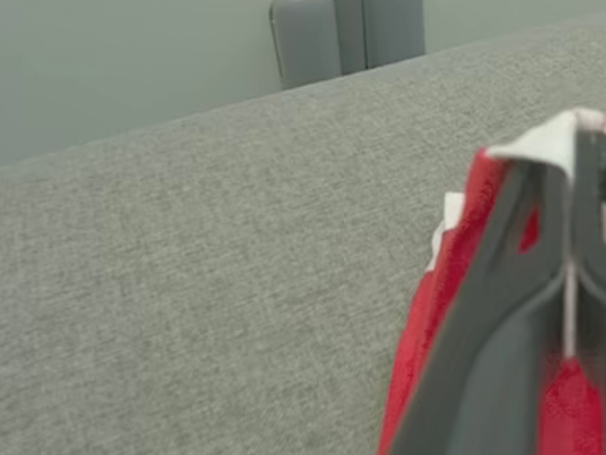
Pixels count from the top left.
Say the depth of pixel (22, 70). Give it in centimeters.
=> Around 51.1 centimeters
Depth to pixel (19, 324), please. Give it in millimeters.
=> Around 198 millimeters
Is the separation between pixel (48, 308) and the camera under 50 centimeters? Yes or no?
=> Yes
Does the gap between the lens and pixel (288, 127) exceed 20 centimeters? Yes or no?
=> Yes
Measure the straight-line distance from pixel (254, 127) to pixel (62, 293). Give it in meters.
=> Around 0.071 meters
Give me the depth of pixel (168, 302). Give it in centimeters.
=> Around 19.4 centimeters
